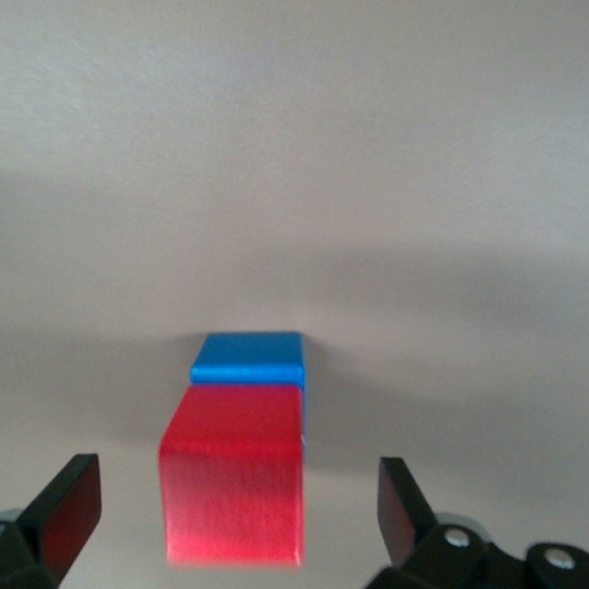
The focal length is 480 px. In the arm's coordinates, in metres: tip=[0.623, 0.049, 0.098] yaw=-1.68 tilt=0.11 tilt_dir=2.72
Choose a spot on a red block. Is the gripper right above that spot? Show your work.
Red block: at (230, 453)
Where the gripper would land: (244, 469)
Gap right in the picture ≈ -0.003 m
Gap up in the picture ≈ 0.011 m
Picture right, in the arm's axes = (cos(yaw), sin(yaw)) = (cos(-1.68), sin(-1.68)) = (-0.109, -0.994)
Picture up, in the arm's axes = (-sin(yaw), cos(yaw)) = (0.994, -0.109)
Move = gap right × picture right + gap up × picture up = -0.003 × (-0.109, -0.994) + 0.011 × (0.994, -0.109) = (0.011, 0.002) m
Target = tip + move = (0.623, 0.049) + (0.011, 0.002) = (0.634, 0.051) m
Length of the move = √(0.011² + 0.002²) = 0.011 m
Lined up (within 0.02 m)? 0.011 < 0.02, so yes
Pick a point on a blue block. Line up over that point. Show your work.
Blue block: at (246, 356)
Where the gripper would land: (244, 469)
Gap right in the picture ≈ -0.003 m
Gap up in the picture ≈ 0.020 m
Picture right, in the arm's axes = (cos(yaw), sin(yaw)) = (cos(-1.68), sin(-1.68)) = (-0.109, -0.994)
Picture up, in the arm's axes = (-sin(yaw), cos(yaw)) = (0.994, -0.109)
Move = gap right × picture right + gap up × picture up = -0.003 × (-0.109, -0.994) + 0.020 × (0.994, -0.109) = (0.020, 0.001) m
Target = tip + move = (0.623, 0.049) + (0.020, 0.001) = (0.643, 0.050) m
Length of the move = √(0.020² + 0.001²) = 0.02002 m
Lined up before moving (within 0.02 m)? 0.02002 ≥ 0.02, so no
